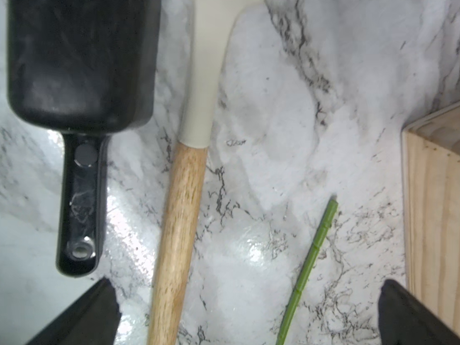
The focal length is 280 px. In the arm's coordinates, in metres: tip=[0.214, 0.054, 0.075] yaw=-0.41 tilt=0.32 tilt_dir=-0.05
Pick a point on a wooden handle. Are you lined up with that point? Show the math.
Wooden handle: at (187, 174)
Where the gripper would land: (206, 191)
Gap right in the picture ≈ -0.011 m
Gap up in the picture ≈ 0.019 m
Picture right, in the arm's axes = (cos(yaw), sin(yaw)) = (cos(-0.41), sin(-0.41)) = (0.917, -0.399)
Picture up, in the arm's axes = (-sin(yaw), cos(yaw)) = (0.399, 0.917)
Move = gap right × picture right + gap up × picture up = -0.011 × (0.917, -0.399) + 0.019 × (0.399, 0.917) = (-0.003, 0.022) m
New position = tip + move = (0.214, 0.054) + (-0.003, 0.022) = (0.211, 0.076) m
Distance to move = √((-0.003)² + 0.022²) = 0.022 m
Lined up (within 0.02 m)? 0.022 ≥ 0.02, so no
